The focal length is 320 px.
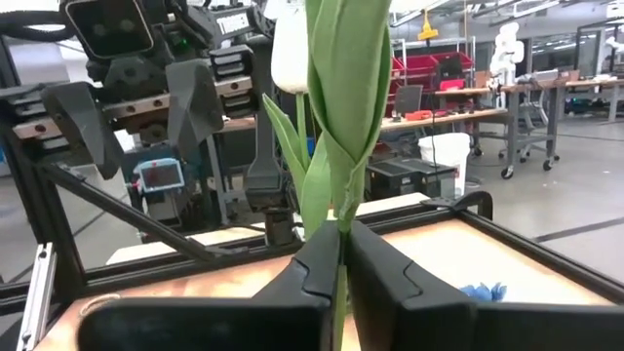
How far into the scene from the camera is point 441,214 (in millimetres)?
647

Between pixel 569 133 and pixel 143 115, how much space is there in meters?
5.685

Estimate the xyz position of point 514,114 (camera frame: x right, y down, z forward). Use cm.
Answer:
(212.0, -66.1, 330.4)

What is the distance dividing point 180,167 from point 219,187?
0.373 m

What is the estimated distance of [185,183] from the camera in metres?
2.507

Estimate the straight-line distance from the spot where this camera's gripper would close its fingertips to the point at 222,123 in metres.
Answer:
0.181

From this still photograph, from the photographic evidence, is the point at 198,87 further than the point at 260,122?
No

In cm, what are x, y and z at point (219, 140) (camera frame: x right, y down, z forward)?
(-77.7, -29.9, 260.7)

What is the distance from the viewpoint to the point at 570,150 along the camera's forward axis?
12.981ft

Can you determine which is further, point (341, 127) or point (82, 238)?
point (82, 238)

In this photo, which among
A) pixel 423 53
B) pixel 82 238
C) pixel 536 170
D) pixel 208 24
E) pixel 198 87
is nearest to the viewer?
pixel 198 87

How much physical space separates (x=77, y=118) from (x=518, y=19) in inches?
221.49

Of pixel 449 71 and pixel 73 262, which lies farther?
pixel 449 71

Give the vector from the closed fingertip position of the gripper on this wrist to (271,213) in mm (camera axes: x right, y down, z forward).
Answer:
(-87, 47, 464)

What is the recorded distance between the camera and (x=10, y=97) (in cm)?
21.6

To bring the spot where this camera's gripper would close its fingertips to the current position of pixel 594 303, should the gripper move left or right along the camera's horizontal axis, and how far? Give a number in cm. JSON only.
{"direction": "right", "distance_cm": 32.8}

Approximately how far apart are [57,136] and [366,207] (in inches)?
24.56

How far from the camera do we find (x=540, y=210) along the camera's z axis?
2.512m

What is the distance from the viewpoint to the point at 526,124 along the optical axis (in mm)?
3746

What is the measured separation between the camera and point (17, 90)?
0.709 ft

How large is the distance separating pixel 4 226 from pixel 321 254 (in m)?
4.793

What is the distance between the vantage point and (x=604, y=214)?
7.555ft

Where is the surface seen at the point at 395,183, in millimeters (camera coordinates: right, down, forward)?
(568, 47, 2194)

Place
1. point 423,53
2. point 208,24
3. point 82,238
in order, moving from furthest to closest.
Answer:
point 423,53 → point 82,238 → point 208,24

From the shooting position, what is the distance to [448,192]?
2.300m

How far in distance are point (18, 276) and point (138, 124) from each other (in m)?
3.117

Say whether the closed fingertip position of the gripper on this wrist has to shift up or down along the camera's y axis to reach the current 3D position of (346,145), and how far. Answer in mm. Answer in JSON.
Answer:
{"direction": "up", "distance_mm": 27}
